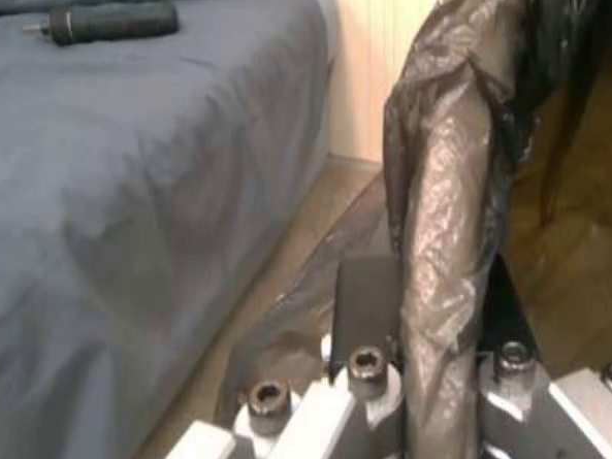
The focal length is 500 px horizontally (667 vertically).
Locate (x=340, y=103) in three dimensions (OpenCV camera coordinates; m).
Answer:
(0.071, -0.194, 1.046)

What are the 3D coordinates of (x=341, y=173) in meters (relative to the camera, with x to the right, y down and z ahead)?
(0.074, -0.086, 1.049)

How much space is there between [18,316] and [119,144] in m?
0.163

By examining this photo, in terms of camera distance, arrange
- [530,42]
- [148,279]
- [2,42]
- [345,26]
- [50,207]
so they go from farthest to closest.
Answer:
[345,26], [2,42], [148,279], [50,207], [530,42]

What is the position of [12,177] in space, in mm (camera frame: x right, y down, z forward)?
(-253, -34, 472)

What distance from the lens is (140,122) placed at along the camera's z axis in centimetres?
54.8

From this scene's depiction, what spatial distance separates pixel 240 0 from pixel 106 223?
0.460m

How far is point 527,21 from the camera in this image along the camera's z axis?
11.0 centimetres

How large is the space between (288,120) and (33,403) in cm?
45.4

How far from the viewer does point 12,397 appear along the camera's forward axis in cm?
39.9

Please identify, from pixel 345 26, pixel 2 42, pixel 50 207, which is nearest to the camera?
pixel 50 207

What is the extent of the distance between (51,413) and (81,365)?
33mm

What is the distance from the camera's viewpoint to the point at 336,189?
1014 millimetres

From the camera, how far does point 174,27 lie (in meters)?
0.742

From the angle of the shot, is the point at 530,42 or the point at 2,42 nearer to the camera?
the point at 530,42

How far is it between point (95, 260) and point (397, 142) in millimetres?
392

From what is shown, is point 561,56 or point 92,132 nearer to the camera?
point 561,56

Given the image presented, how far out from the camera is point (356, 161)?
1079mm

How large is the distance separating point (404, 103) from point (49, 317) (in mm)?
378

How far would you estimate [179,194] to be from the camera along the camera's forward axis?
553 millimetres

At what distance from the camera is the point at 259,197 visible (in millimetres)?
699

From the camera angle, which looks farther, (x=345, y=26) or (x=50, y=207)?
(x=345, y=26)

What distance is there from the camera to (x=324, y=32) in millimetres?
887
